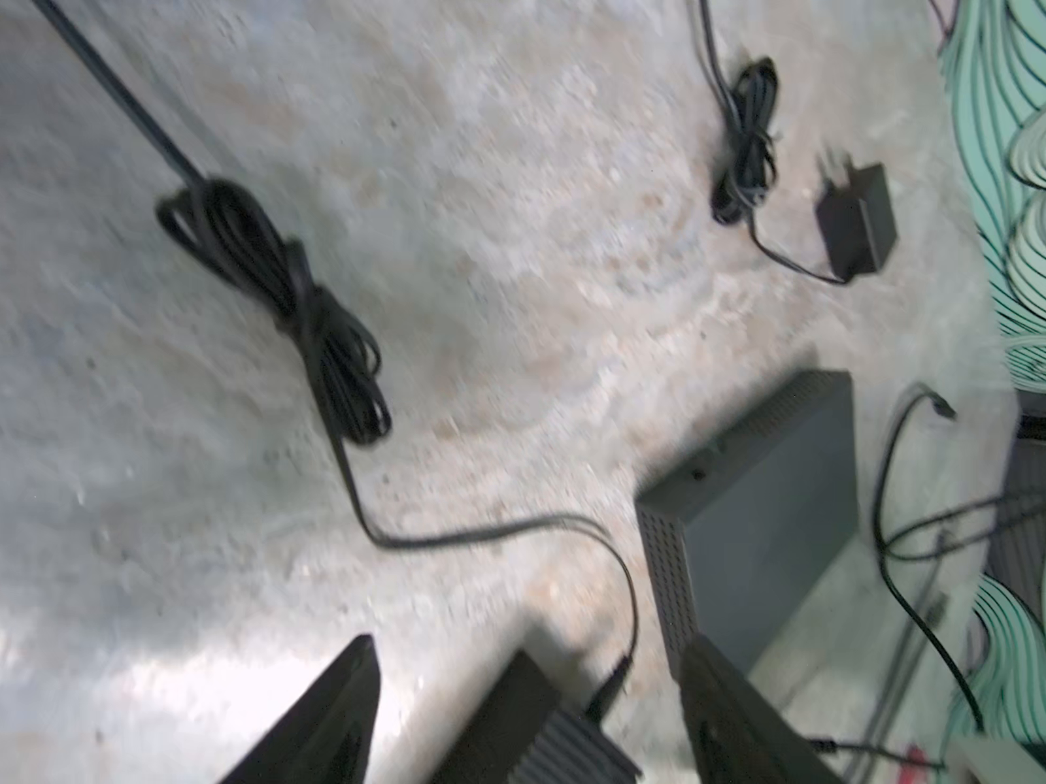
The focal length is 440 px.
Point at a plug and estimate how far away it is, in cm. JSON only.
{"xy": [855, 205], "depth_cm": 24.6}
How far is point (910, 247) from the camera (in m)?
0.353
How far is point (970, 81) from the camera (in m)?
0.378
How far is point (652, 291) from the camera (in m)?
0.191
